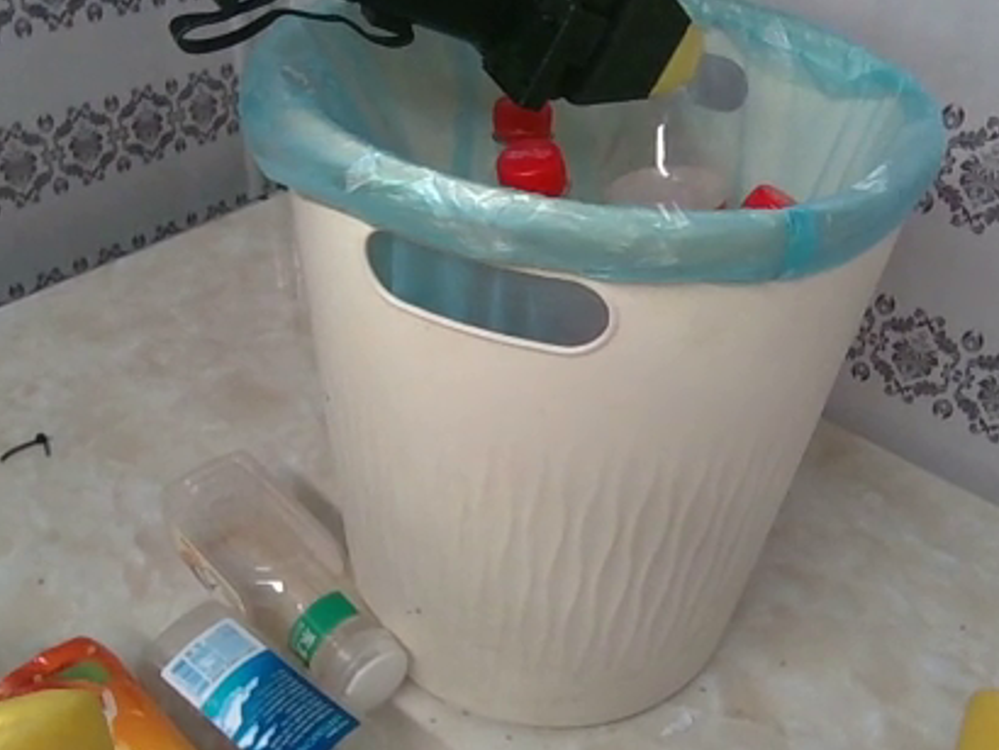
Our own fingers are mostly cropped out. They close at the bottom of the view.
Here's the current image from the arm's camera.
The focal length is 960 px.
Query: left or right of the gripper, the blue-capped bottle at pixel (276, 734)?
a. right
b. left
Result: b
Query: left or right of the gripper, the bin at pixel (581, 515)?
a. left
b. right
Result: b
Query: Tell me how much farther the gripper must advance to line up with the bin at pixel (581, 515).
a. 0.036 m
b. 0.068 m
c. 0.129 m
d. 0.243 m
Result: d
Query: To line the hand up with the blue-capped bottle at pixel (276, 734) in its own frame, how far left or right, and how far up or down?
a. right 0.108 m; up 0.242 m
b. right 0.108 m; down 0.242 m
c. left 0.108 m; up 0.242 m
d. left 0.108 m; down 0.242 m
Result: d
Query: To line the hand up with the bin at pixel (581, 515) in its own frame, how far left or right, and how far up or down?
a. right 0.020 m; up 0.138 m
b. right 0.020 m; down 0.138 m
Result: b
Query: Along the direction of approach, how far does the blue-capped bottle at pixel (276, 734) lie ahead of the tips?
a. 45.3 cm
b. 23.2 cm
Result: b
